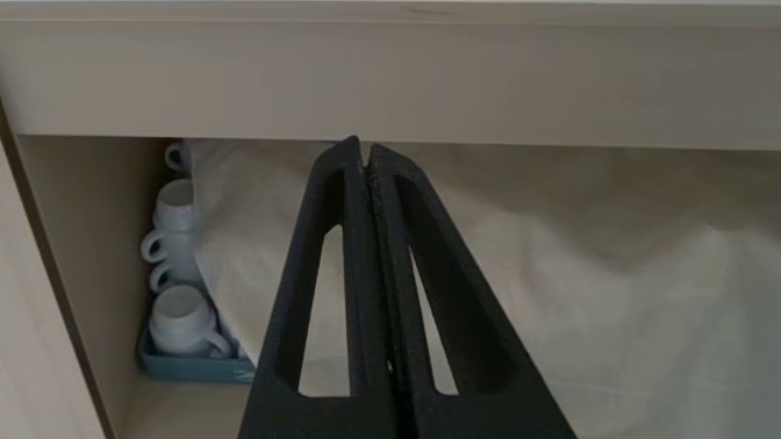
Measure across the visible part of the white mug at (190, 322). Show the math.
Real span ~ 7.6 cm
Edge pixels: (190, 286), (190, 355)
Span in pixels = 355 - 286 = 69 px
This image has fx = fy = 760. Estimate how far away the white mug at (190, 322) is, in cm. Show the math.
Distance from the camera = focal length * real span / span in pixels = 760 * 7.6 / 69 = 83.7 cm
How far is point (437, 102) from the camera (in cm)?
49.8
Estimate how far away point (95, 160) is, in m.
0.71
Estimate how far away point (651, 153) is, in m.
0.79
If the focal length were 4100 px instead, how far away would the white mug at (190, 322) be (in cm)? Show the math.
Distance from the camera = focal length * real span / span in pixels = 4100 * 7.6 / 69 = 451.6 cm
